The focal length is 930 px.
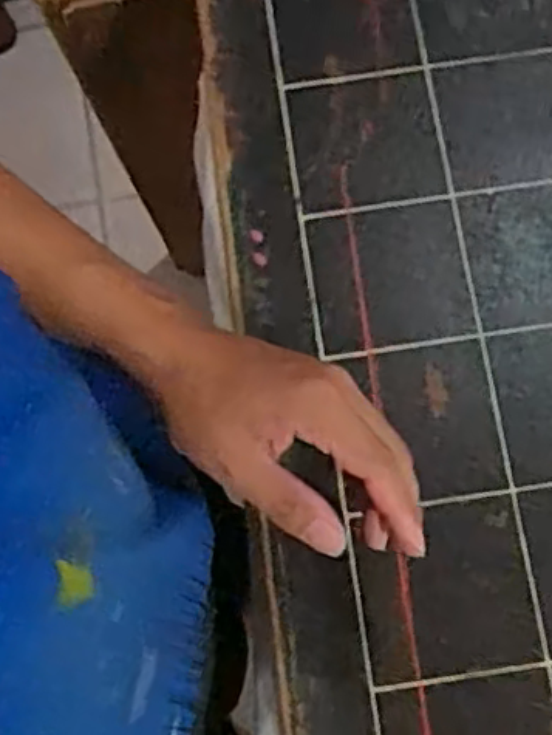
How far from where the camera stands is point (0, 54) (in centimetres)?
183.2

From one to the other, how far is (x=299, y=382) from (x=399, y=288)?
0.600 ft

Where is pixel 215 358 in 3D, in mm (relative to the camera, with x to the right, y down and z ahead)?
(-28, -4, 450)

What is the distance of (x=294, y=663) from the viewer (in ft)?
1.718

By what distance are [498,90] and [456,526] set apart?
0.305m

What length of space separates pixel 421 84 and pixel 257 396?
31.3cm

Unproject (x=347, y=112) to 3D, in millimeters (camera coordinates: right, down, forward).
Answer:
(50, -173, 641)

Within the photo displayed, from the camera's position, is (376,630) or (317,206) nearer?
(376,630)

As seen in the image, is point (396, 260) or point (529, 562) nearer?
point (529, 562)

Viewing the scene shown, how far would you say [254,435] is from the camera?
0.441 m

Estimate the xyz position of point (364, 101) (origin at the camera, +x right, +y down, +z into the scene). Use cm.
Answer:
(6.2, -18.1, 64.4)

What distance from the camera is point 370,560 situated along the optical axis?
1.746 ft

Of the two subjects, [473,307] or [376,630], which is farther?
[473,307]

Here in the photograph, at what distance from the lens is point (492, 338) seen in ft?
1.887

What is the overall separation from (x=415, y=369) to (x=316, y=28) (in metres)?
0.261

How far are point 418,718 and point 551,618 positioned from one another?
0.312ft

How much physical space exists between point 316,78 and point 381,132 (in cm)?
5.8

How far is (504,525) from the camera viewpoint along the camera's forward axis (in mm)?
536

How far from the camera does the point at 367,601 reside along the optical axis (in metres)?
0.527

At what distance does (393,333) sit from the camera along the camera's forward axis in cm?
58.5

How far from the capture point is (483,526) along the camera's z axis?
21.15 inches
